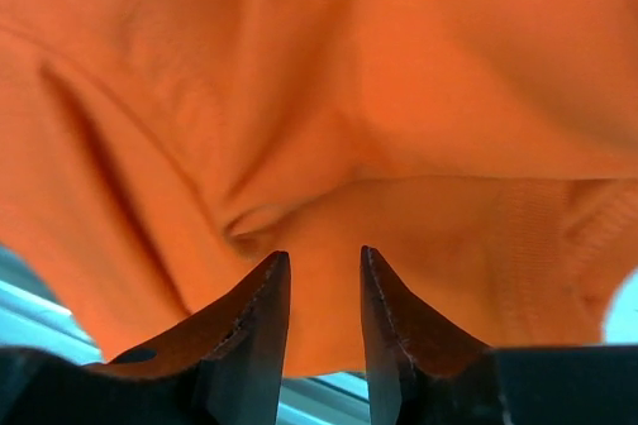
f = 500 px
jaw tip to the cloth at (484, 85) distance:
7.2 centimeters
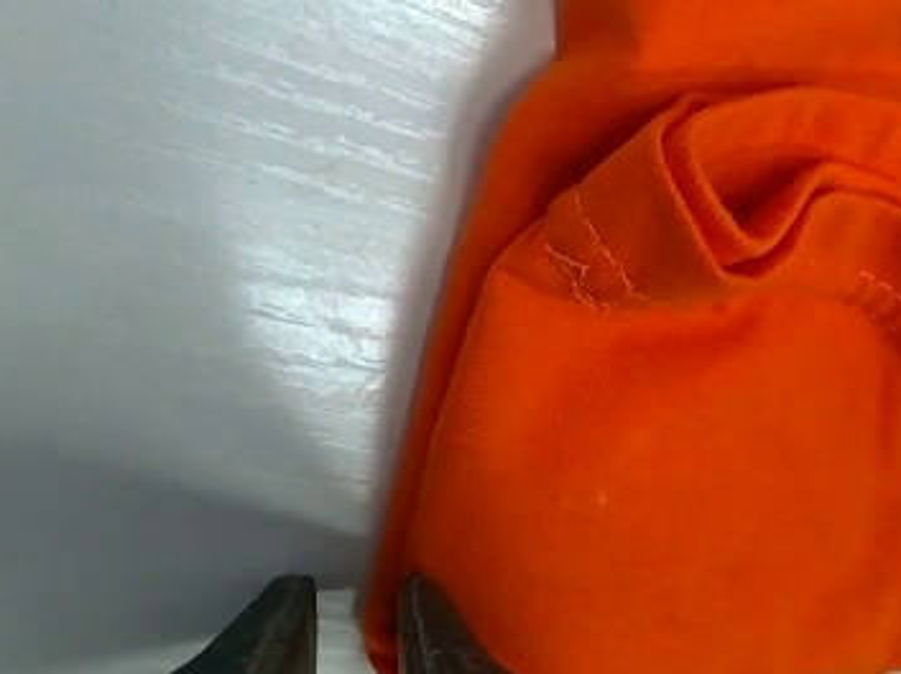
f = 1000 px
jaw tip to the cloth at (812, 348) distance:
8.1 centimeters
